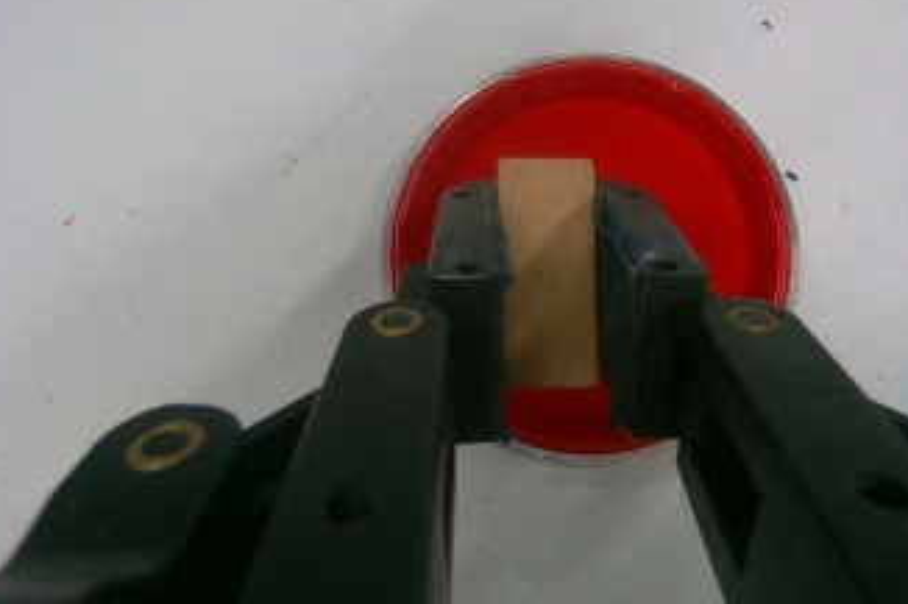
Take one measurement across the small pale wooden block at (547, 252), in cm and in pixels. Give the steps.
Real span ≈ 3.8 cm
Opposite edges: (547, 160), (547, 385)
Span in pixels = 385 − 160 = 225 px
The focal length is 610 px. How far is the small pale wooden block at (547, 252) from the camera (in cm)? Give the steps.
Depth = focal length × real span ÷ span in pixels = 610 × 3.8 ÷ 225 = 10.3 cm
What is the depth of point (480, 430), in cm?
8.6
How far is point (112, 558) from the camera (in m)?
0.048
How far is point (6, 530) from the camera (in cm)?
13.4
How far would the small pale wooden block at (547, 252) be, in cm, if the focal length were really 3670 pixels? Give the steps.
Depth = focal length × real span ÷ span in pixels = 3670 × 3.8 ÷ 225 = 62.0 cm
